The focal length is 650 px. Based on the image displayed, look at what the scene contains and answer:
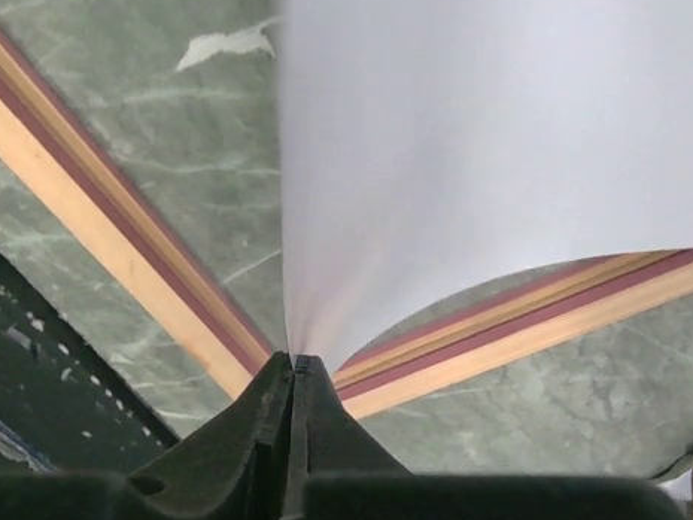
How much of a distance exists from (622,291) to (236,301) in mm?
156

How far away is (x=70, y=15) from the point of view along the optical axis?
0.199 meters

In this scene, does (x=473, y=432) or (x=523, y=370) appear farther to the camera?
(x=473, y=432)

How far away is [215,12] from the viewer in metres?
0.201

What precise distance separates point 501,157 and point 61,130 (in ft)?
0.494

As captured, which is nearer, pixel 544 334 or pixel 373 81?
pixel 373 81

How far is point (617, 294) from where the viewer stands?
26.1cm

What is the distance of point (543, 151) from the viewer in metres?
0.230

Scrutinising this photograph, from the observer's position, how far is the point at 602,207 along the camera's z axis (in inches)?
9.53

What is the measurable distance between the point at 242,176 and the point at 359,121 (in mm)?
49

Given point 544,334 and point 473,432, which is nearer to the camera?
point 544,334

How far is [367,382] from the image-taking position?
11.29 inches

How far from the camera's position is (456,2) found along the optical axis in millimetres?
201

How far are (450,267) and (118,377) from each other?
16.3 centimetres

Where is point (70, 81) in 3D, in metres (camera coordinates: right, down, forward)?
(-0.091, -0.059, 0.211)

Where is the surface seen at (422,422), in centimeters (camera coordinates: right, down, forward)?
(3.8, 8.3, 32.8)

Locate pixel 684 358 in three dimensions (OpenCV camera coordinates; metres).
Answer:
(0.160, 0.047, 0.311)

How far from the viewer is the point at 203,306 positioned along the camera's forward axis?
0.257 m

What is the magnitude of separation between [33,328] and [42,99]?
0.111 meters

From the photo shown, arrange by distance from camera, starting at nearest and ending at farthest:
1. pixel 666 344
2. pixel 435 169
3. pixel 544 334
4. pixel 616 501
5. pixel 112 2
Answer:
1. pixel 616 501
2. pixel 112 2
3. pixel 435 169
4. pixel 544 334
5. pixel 666 344

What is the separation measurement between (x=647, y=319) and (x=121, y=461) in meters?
0.268

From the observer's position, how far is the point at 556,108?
222 millimetres

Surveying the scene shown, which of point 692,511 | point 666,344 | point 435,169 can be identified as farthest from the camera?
point 692,511
